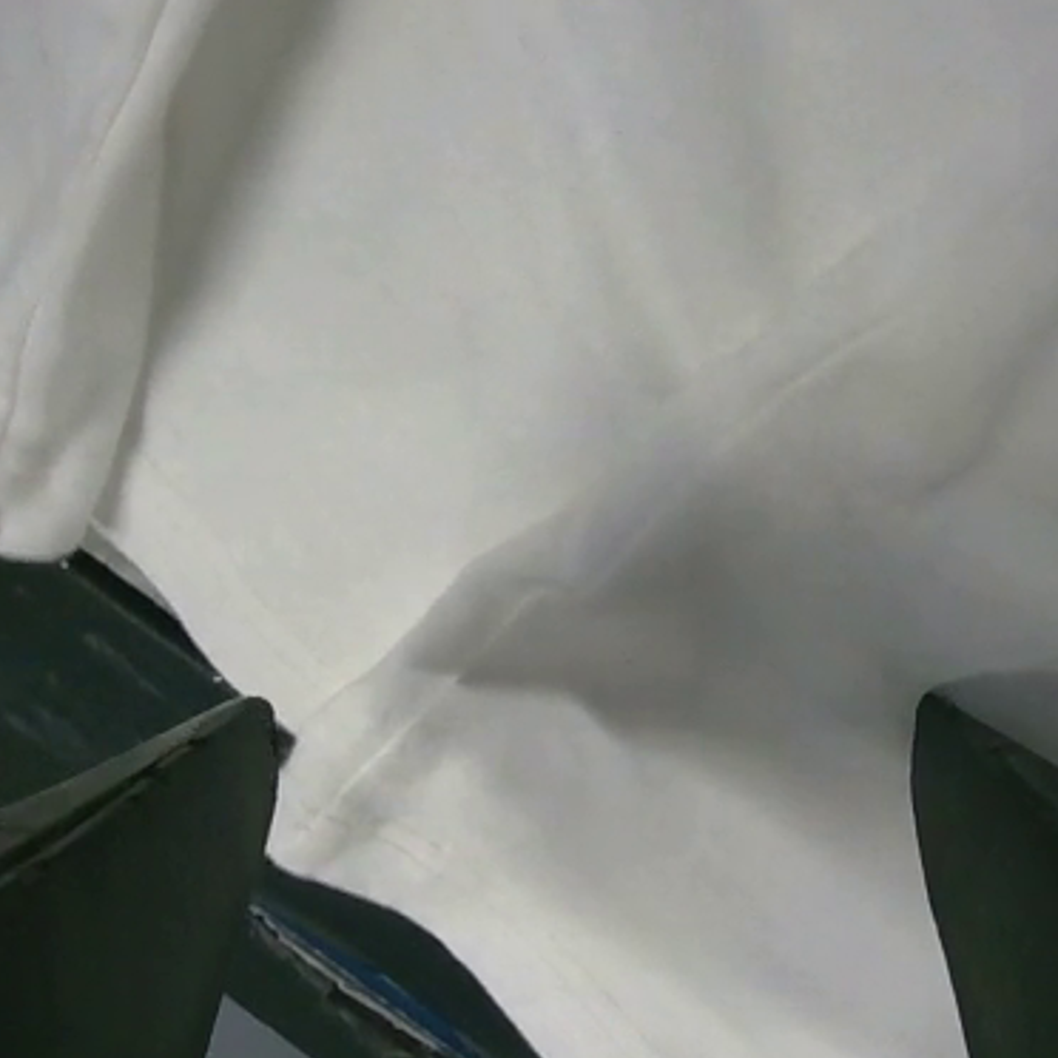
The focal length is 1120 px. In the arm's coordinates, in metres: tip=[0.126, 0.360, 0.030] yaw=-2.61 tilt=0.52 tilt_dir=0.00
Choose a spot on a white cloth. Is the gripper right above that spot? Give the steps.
White cloth: at (718, 334)
Going straight down, the gripper lands at: (646, 661)
Error right in the image ≈ 0.006 m
Error up in the image ≈ 0.048 m
Image right, in the arm's axes = (cos(yaw), sin(yaw)) = (cos(-2.61), sin(-2.61)) = (-0.862, -0.507)
Image up, in the arm's axes = (-sin(yaw), cos(yaw)) = (0.507, -0.862)
Move = error right · image right + error up · image up = 0.006 · (-0.862, -0.507) + 0.048 · (0.507, -0.862) = (0.019, -0.044) m
Goal = tip + move = (0.126, 0.360) + (0.019, -0.044) = (0.145, 0.316) m
Distance to move = √(0.019² + (-0.044)²) = 0.048 m
Lined up (within 0.02 m)? 0.048 ≥ 0.02, so no
